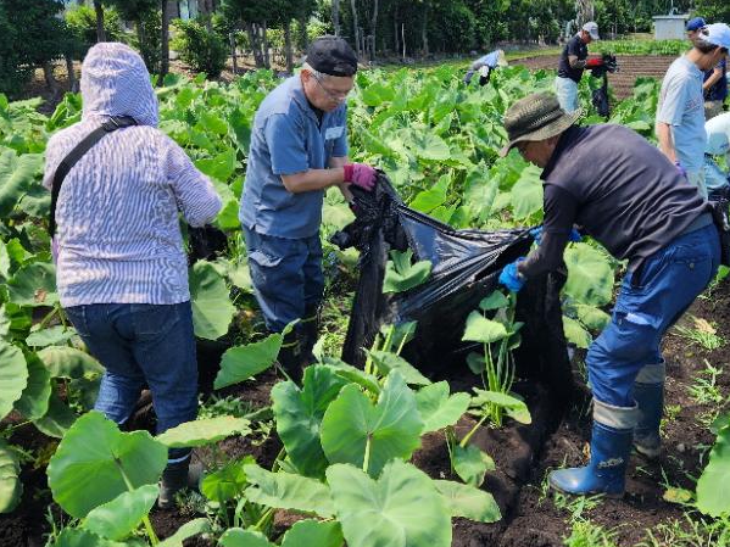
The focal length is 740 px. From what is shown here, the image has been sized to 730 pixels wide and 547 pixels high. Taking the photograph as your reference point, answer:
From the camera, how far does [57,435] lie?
10.1ft

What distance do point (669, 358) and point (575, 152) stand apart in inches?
81.3

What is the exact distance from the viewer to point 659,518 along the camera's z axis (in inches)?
114

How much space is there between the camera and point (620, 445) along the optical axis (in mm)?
2846

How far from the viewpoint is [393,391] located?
88.7 inches

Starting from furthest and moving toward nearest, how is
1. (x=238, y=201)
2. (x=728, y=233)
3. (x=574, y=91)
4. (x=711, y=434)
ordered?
(x=574, y=91) → (x=238, y=201) → (x=711, y=434) → (x=728, y=233)

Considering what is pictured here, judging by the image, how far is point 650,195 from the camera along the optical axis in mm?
2602

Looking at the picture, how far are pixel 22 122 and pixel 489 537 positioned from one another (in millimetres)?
7298

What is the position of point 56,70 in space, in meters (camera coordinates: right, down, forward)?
(-9.30, -6.17, 22.74)

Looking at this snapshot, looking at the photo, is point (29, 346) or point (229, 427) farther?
point (29, 346)

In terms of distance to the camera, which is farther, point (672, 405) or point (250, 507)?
point (672, 405)

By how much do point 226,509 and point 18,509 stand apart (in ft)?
2.99

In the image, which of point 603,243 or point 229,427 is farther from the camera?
point 603,243

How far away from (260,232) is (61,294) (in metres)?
1.01

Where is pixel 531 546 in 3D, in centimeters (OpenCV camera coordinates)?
(62, 101, 275)

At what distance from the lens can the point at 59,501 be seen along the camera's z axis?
2.14 m

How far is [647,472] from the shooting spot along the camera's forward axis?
3156 mm

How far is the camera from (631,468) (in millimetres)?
3185

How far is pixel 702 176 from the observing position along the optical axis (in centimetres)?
443

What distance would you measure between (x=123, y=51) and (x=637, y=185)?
1.81 metres

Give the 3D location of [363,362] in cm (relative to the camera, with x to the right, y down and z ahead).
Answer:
(0, 41, 345)

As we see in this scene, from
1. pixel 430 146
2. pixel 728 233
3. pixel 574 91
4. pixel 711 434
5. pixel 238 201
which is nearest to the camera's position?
pixel 728 233

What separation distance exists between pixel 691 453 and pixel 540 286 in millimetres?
1033
